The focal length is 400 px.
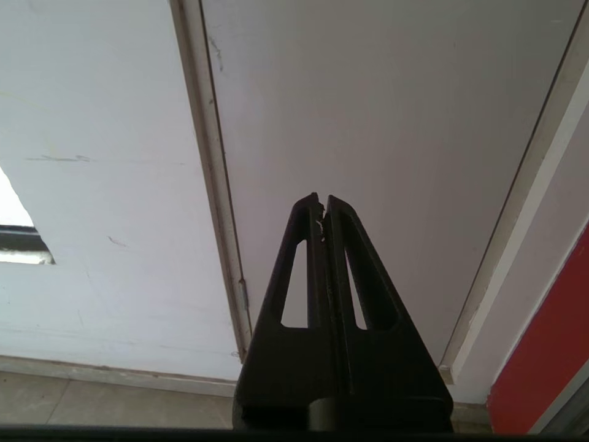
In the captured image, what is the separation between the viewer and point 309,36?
1.908 ft

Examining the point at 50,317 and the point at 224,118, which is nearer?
the point at 224,118

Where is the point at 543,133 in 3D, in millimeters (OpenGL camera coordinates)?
(389, 136, -628)

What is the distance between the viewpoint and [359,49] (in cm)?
58.4

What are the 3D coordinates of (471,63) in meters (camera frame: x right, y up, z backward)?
(0.254, 0.226, -0.579)

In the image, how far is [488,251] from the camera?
78.9 cm

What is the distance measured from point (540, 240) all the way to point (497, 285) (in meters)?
0.14

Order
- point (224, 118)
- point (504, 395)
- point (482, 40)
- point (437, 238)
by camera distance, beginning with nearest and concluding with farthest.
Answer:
point (482, 40)
point (224, 118)
point (437, 238)
point (504, 395)

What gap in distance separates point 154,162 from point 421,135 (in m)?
0.46

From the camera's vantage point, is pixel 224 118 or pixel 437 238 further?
pixel 437 238

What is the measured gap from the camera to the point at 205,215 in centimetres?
77.4

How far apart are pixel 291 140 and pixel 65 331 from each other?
2.853 feet

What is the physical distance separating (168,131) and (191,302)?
0.45m

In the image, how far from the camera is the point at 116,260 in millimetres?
878

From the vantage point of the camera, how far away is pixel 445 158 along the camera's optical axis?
675mm

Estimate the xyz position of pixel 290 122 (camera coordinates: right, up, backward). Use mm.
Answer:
(-7, 164, -667)

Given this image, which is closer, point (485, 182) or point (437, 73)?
point (437, 73)

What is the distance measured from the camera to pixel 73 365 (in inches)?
47.29

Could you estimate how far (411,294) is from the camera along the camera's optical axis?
88.6cm

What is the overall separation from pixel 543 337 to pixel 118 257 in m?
0.89

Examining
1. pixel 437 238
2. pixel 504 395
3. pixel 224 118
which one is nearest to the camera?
pixel 224 118

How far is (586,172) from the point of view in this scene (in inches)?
24.40

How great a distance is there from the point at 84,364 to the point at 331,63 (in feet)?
3.74
